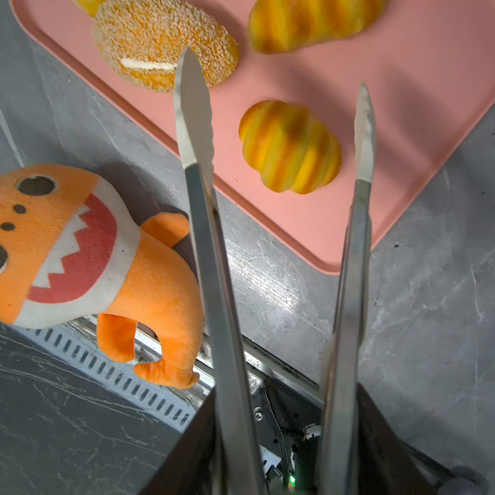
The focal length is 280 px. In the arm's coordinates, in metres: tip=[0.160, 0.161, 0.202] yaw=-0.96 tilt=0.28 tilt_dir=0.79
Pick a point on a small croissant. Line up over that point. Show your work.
Small croissant: pixel (289, 147)
Spot straight below the gripper: (292, 252)
Offset right in the picture ≈ -0.002 m
Offset up in the picture ≈ 0.091 m
Picture right, in the arm's axes = (cos(yaw), sin(yaw)) = (cos(-0.96), sin(-0.96)) = (0.574, -0.819)
Picture up, in the arm's axes = (-sin(yaw), cos(yaw)) = (0.819, 0.574)
Move = offset right × picture right + offset up × picture up = -0.002 × (0.574, -0.819) + 0.091 × (0.819, 0.574) = (0.073, 0.054) m
Target = tip + move = (0.160, 0.161) + (0.073, 0.054) = (0.233, 0.215) m
Length of the move = √(0.073² + 0.054²) = 0.091 m
Lined up before moving (within 0.02 m)? 0.091 ≥ 0.02, so no
